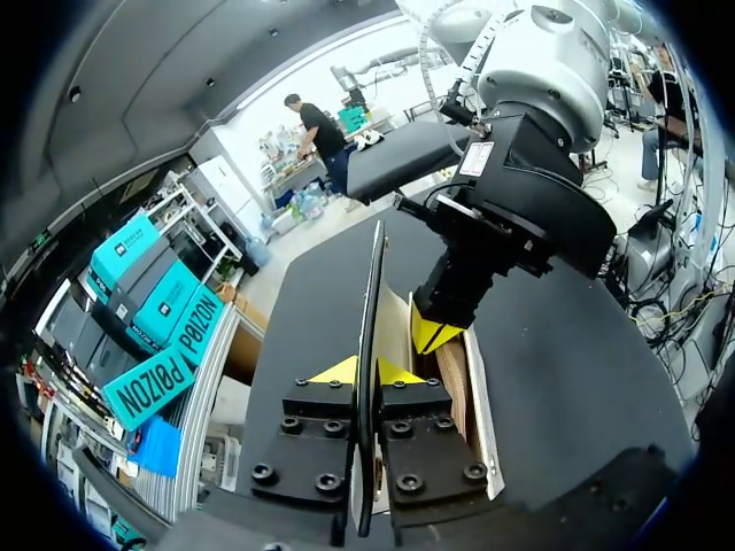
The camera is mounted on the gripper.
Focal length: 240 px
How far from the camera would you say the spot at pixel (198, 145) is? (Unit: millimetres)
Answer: 3675
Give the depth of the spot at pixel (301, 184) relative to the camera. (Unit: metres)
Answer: 4.592
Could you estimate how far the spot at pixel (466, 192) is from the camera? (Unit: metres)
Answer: 0.130
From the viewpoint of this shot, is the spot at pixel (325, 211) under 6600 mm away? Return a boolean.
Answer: true
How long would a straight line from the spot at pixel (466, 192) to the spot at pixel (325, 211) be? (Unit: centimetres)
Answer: 394.5
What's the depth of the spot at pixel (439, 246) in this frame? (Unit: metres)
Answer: 0.497
